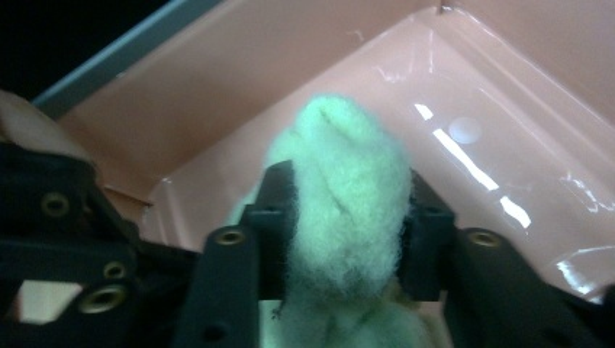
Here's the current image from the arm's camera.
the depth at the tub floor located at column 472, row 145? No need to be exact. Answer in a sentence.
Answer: The tub floor located at column 472, row 145 has a depth from the camera of 16 centimetres.
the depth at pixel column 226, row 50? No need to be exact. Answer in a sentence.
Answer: Pixel column 226, row 50 has a depth from the camera of 17 centimetres.
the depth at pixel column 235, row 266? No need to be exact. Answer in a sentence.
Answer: Pixel column 235, row 266 has a depth from the camera of 6 centimetres.
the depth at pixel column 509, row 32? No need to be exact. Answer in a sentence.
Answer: Pixel column 509, row 32 has a depth from the camera of 17 centimetres.
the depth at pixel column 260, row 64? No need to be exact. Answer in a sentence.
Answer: Pixel column 260, row 64 has a depth from the camera of 18 centimetres.
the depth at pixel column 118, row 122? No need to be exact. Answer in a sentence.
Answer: Pixel column 118, row 122 has a depth from the camera of 17 centimetres.
